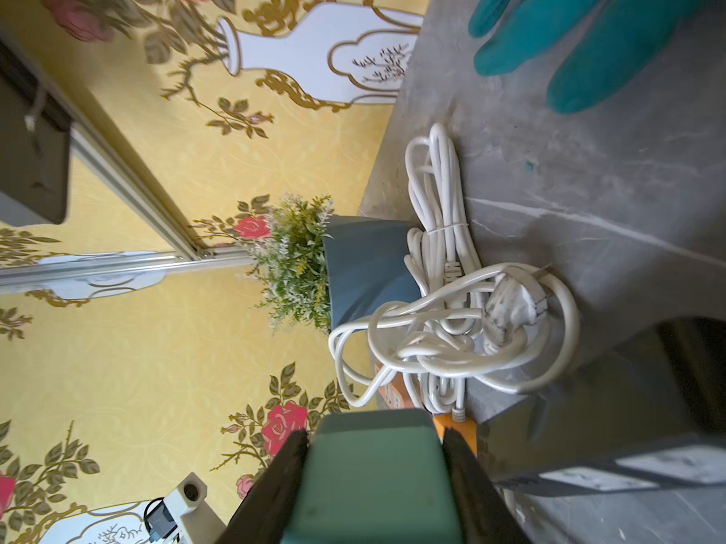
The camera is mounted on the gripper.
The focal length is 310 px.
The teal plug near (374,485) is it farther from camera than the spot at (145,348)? no
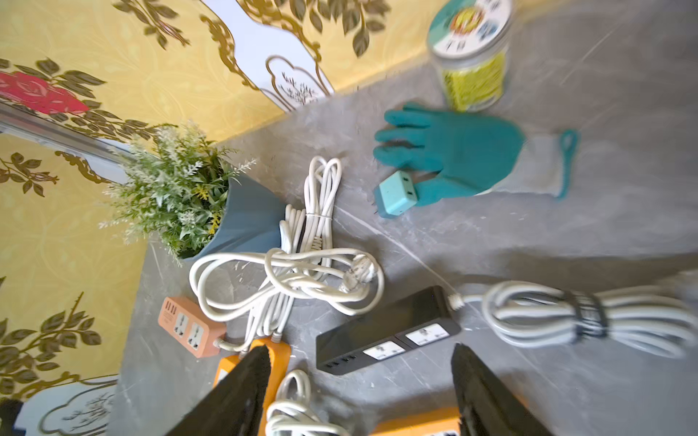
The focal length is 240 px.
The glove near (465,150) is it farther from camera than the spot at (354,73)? no
